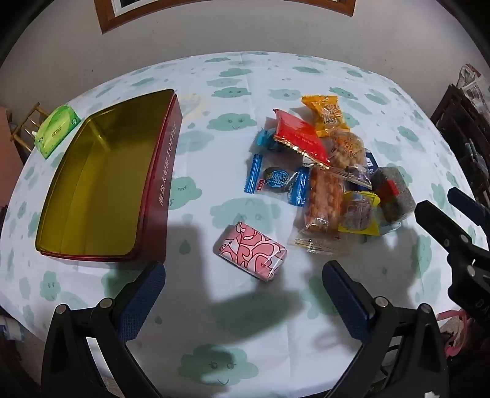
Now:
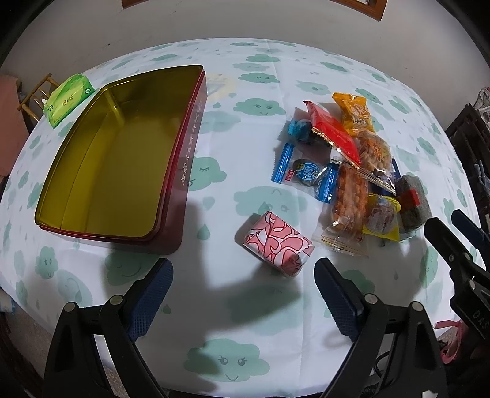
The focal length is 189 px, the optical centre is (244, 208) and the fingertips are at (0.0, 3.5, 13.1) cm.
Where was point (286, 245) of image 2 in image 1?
[257, 251]
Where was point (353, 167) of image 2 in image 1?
[322, 167]
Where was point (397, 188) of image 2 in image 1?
[373, 182]
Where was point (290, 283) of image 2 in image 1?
[268, 288]
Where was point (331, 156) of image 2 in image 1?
[302, 160]
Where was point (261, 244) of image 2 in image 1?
[234, 253]
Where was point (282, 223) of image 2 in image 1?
[252, 231]
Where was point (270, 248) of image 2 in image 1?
[242, 256]
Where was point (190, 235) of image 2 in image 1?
[173, 251]
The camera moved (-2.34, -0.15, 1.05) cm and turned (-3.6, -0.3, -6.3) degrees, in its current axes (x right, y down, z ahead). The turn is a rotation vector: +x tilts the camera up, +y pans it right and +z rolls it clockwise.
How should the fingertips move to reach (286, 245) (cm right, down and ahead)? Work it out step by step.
In image 1: (257, 251)
Lens distortion: small
With the camera's turn undone = (257, 251) rotated by (3.6, 0.3, 6.3) degrees = (254, 240)
Disparity in x = 254 - 286 = -32 px
Pixels from centre = 254 - 244 = 10 px
Depth = (focal length * move right - pixels from centre * move ahead) / disparity = (189 * (-2.34) - 10 * 1.05) / (-32) = (-442.26 - 10.5) / (-32) = -452.76 / (-32) = 14.1 cm
Right of the camera ≈ 3.2 cm
Down from the camera ≈ 2.9 cm
From the fingertips = (right, down, depth) - fingertips = (3.2, 2.9, 14.1) - (0.0, 3.5, 13.1) = (3.2, -0.6, 1.0) cm
Between the fingers? maybe
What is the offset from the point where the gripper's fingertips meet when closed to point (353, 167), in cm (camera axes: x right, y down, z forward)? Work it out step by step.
In image 1: (322, 167)
Lens distortion: too large to triangulate
Depth by eye ≈ 16.8 cm
Right of the camera ≈ 11.2 cm
Down from the camera ≈ -4.2 cm
From the fingertips = (right, down, depth) - fingertips = (11.2, -4.2, 16.8) - (0.0, 3.5, 13.1) = (11.2, -7.7, 3.7) cm
Between the fingers? no
